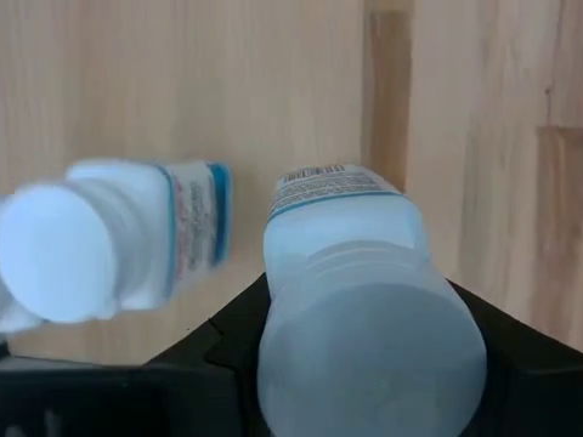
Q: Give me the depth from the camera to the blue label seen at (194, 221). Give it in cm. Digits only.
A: 15.2
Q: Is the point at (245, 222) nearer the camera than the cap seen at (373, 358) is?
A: No.
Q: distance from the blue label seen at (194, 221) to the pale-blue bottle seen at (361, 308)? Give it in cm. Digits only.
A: 9.9
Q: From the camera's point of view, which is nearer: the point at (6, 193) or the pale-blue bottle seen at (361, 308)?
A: pale-blue bottle seen at (361, 308)
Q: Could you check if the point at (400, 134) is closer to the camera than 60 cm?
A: Yes.
